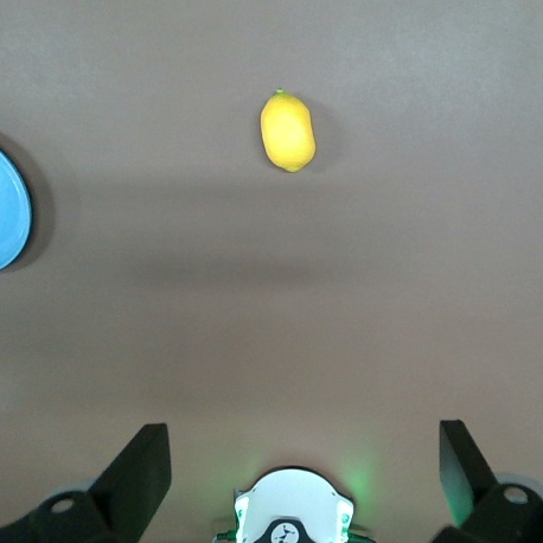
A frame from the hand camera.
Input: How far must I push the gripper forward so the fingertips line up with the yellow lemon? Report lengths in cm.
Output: 35.2
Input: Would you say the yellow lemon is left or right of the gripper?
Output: left
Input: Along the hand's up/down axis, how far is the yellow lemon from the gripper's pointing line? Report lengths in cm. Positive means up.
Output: 17.0
